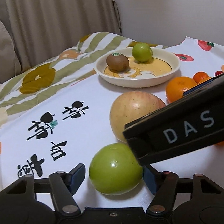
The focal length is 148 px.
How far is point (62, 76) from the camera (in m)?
0.74
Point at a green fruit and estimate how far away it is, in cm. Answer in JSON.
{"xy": [115, 169], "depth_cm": 12.2}
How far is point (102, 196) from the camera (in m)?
0.16
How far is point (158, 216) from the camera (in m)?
0.06
